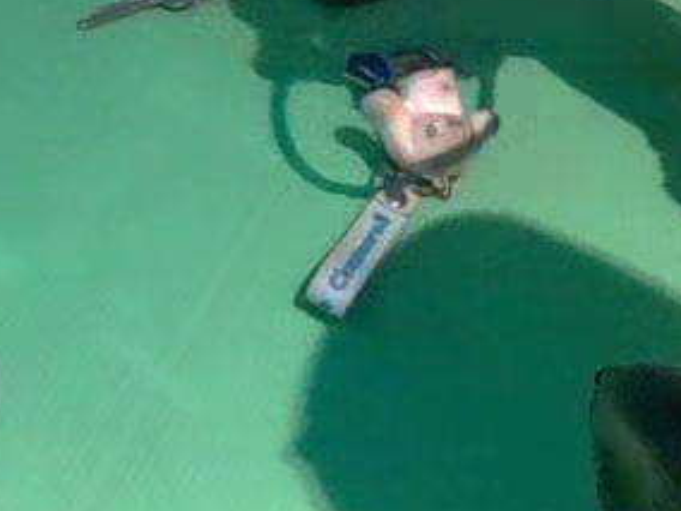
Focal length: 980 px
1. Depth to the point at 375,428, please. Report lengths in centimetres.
I'd say 29.4 cm.
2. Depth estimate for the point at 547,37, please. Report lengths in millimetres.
Looks like 409 mm.
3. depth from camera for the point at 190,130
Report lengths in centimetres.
33.6 cm, roughly.
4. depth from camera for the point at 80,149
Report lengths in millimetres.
I'd say 320 mm.
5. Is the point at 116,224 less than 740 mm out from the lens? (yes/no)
yes
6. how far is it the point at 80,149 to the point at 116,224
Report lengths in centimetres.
Roughly 3.3 cm.
